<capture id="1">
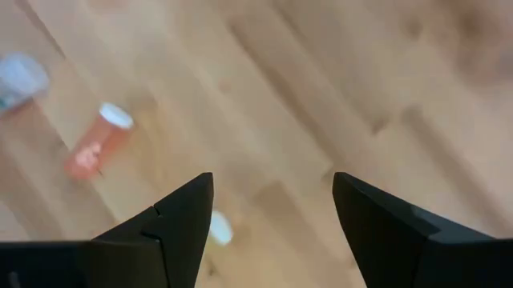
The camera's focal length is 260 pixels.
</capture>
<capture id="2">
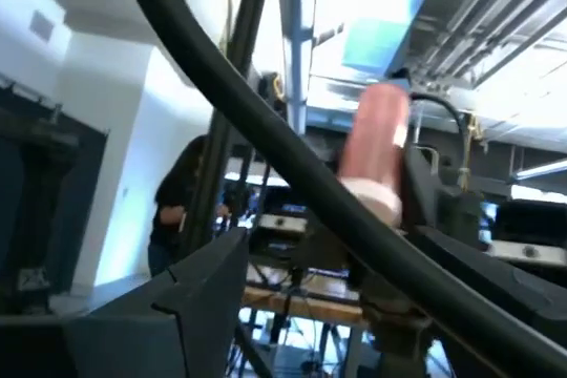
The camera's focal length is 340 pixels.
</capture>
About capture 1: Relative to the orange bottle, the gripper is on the right.
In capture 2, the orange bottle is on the right.
